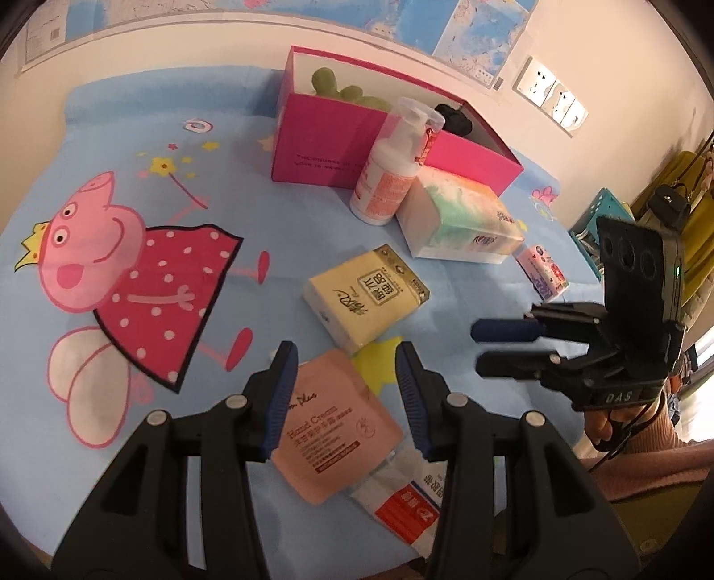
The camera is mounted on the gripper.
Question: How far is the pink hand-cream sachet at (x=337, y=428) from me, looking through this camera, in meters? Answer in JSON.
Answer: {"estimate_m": 0.130}

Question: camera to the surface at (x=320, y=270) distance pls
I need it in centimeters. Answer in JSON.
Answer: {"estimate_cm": 20.4}

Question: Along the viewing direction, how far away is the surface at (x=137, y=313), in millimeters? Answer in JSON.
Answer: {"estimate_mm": 137}

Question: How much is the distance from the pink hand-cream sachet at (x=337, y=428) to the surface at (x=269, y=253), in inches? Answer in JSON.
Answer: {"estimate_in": 5.1}

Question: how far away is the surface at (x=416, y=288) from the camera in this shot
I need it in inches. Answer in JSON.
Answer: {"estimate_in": 7.5}

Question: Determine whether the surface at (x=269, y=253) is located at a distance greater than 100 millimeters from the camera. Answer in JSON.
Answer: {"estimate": true}

